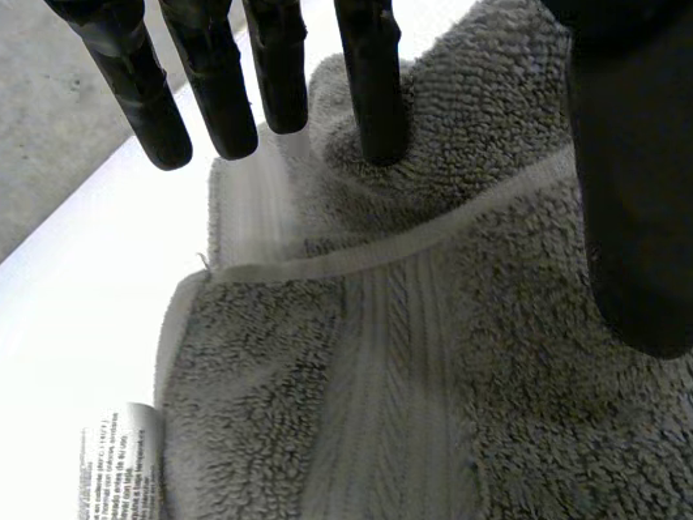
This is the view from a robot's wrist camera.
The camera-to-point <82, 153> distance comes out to 0.596 m.
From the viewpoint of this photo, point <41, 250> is 0.504 m away.
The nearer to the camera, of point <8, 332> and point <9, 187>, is point <8, 332>.
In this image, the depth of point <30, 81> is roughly 0.556 m.
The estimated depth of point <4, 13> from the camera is 0.539 m.
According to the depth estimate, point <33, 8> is 0.557 m from the camera.
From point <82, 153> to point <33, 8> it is 0.153 m.
